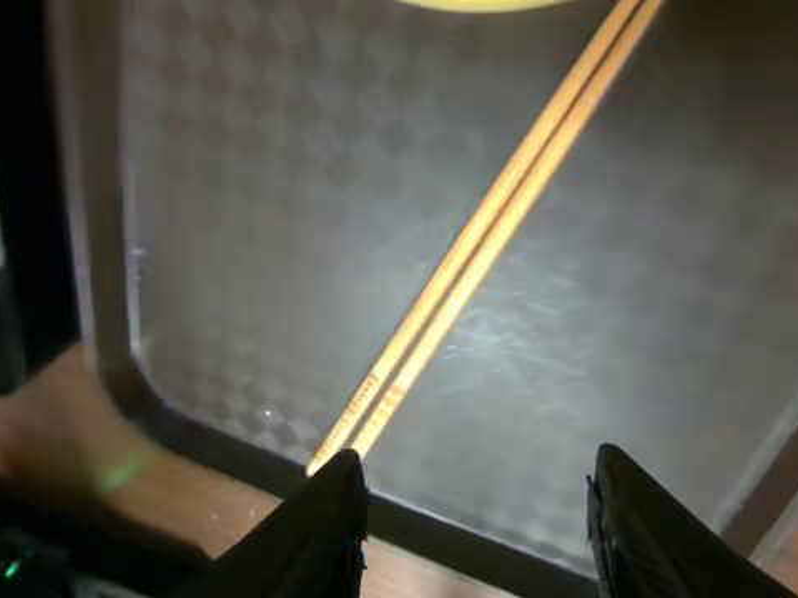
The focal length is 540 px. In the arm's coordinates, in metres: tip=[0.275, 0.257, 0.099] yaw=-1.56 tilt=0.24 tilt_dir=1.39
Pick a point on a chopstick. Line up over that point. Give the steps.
Chopstick: pixel (597, 49)
Spot straight below the gripper: (540, 285)
Error right in the image ≈ 0.014 m
Error up in the image ≈ 0.076 m
Image right, in the arm's axes = (cos(yaw), sin(yaw)) = (cos(-1.56), sin(-1.56)) = (0.011, -1.000)
Image up, in the arm's axes = (-sin(yaw), cos(yaw)) = (1.000, 0.011)
Move = error right × image right + error up × image up = 0.014 × (0.011, -1.000) + 0.076 × (1.000, 0.011) = (0.076, -0.013) m
New position = tip + move = (0.275, 0.257) + (0.076, -0.013) = (0.351, 0.244) m
Length of the move = √(0.076² + (-0.013)²) = 0.077 m
Lined up to begin with (within 0.02 m)? 0.077 ≥ 0.02, so no
